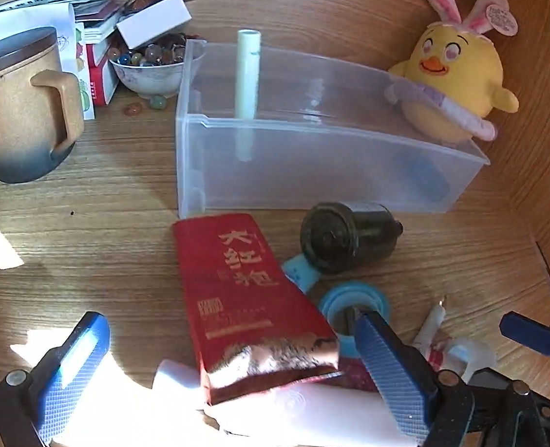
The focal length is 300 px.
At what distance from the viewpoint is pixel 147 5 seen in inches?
8.53

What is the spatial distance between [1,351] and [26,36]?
0.744 feet

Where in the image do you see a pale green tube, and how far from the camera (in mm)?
[248, 81], 191 mm

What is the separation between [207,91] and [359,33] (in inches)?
9.98

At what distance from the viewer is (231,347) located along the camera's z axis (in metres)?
0.103

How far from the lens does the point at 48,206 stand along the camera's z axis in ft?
0.585

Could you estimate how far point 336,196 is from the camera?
0.222m

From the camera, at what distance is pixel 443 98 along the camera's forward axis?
0.294 metres

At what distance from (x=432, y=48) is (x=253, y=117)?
29.6cm

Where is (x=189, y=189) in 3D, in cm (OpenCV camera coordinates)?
(-5.4, -2.2, 18.3)

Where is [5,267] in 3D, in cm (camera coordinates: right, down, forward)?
(-17.8, 2.9, 13.7)

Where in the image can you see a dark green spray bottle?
(350, 236)

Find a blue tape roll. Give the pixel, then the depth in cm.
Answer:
(355, 299), 15.9 cm

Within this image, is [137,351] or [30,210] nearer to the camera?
[137,351]

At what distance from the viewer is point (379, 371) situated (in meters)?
0.088

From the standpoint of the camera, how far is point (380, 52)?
0.390 m

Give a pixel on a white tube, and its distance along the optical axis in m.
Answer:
(320, 418), 0.115 m

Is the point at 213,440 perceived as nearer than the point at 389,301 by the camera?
Yes

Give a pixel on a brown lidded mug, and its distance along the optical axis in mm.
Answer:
(18,105), 138 mm

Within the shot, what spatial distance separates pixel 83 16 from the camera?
0.178m

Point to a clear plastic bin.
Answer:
(330, 168)

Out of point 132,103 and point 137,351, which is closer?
point 137,351

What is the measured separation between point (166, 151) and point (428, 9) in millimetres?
447
